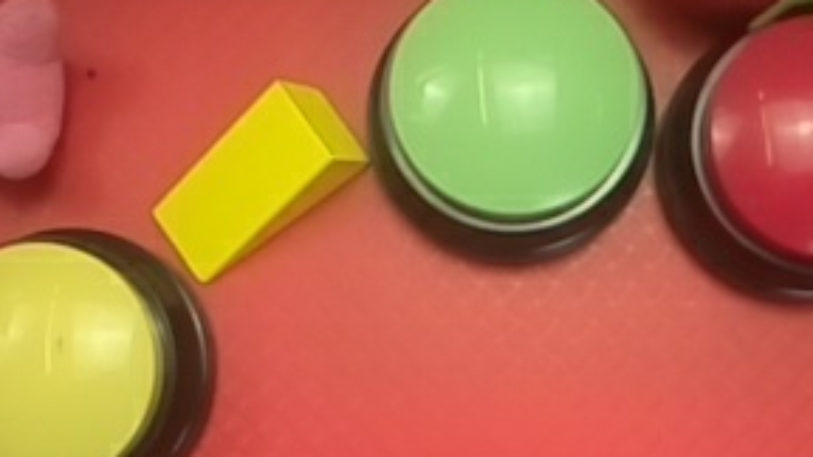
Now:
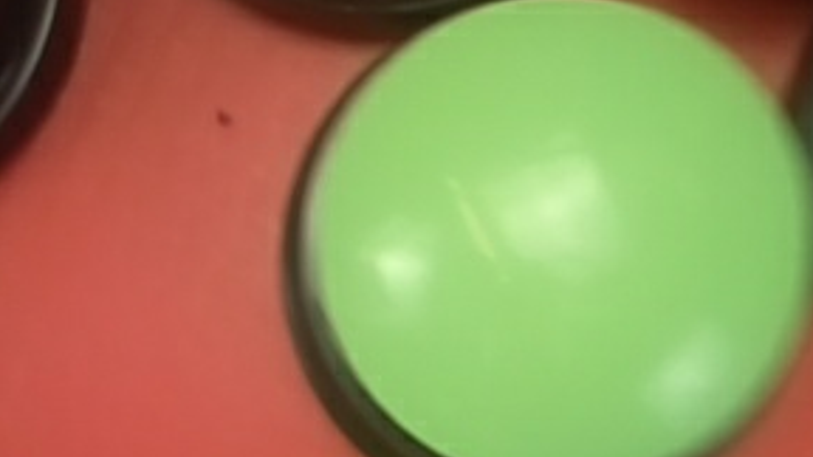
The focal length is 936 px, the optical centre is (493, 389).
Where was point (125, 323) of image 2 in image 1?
[291, 65]
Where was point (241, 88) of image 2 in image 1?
out of view
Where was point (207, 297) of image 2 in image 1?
[338, 68]
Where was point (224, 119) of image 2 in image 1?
out of view
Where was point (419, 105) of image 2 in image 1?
out of view
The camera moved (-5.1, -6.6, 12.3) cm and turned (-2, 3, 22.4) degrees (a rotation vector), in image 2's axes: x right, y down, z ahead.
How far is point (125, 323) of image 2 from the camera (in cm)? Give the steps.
Same point in image 1: (291, 65)
Lens distortion: small
Without the rotation = (291, 65) rotated by (2, -3, -22.4) degrees = (119, 138)
Parallax in y = 138 - 323 = -185 px
Pixels from centre = 138 - 389 = -251 px
Depth = (focal length * move down - pixels from centre * move ahead) / parallax = (936 * (-6.6) - (-251) * 12.3) / (-185) = (-6177.6 - (-3087.3)) / (-185) = -3090.3 / (-185) = 16.7 cm
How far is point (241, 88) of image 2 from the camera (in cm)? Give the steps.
Same point in image 1: out of view, so can't triangulate
Depth: about 16.3 cm
